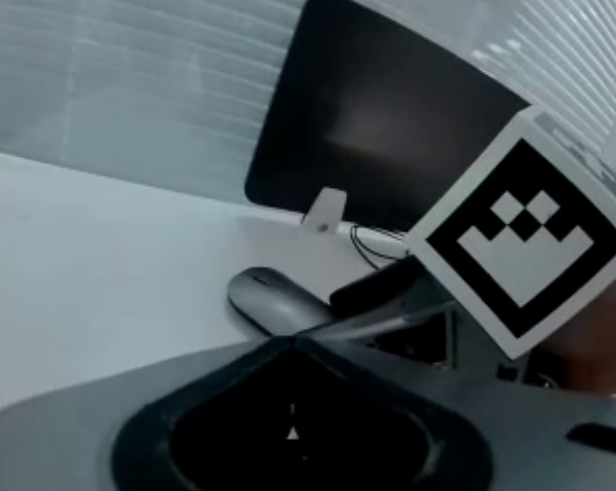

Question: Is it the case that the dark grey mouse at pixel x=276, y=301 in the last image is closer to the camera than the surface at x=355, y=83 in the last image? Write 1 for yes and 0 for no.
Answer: 1

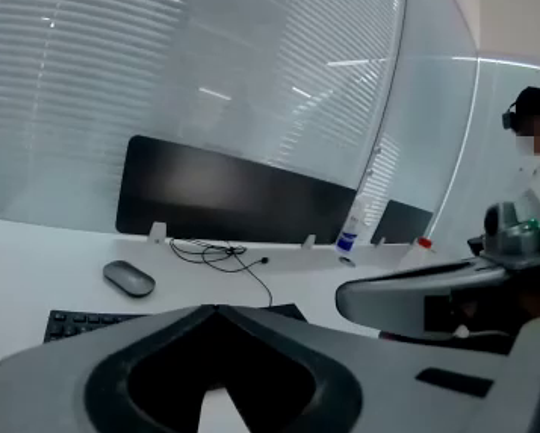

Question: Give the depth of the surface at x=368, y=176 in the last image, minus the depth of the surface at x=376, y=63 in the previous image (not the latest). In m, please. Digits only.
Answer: 0.651

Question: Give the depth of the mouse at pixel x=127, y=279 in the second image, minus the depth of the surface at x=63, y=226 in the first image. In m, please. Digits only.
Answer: 0.127

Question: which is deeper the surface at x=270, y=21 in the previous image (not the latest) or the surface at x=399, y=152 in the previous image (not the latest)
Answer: surface at x=399, y=152 in the previous image (not the latest)

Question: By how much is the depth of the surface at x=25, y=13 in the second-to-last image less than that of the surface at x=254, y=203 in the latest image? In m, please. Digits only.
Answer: 0.444

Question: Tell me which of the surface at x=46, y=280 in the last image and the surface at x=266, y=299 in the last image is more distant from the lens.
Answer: surface at x=266, y=299 in the last image

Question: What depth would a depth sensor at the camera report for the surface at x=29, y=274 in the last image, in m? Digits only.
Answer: 0.252

